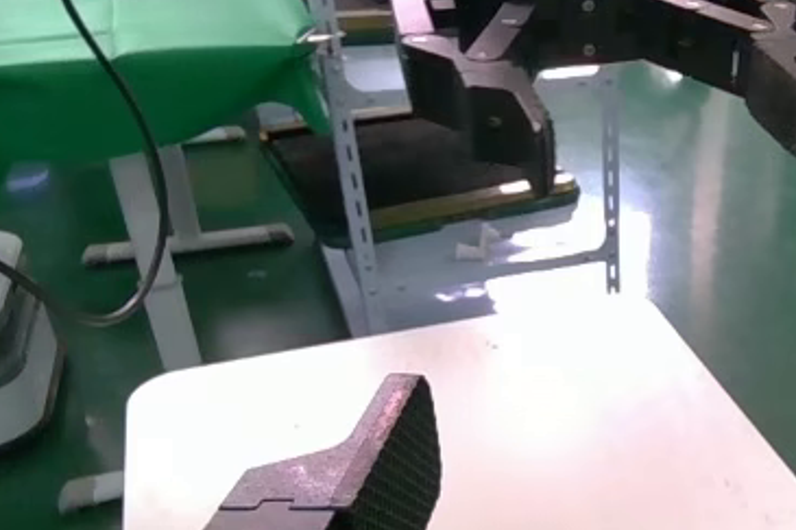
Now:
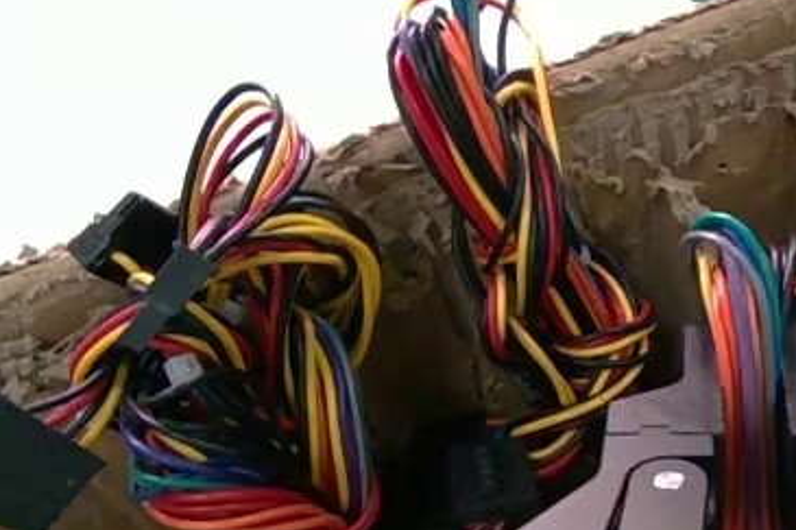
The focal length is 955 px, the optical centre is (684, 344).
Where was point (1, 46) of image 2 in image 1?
[317, 447]
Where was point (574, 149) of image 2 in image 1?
out of view
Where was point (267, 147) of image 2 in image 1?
out of view
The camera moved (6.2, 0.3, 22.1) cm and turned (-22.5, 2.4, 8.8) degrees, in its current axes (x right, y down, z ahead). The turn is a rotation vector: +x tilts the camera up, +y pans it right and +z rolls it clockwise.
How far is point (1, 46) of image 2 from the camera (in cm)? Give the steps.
Match in image 1: (317, 447)
Lens distortion: too large to triangulate
Depth by eye: about 59.7 cm
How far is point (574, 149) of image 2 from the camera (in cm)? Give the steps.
Match in image 1: out of view, so can't triangulate
Depth by eye: about 20.4 cm
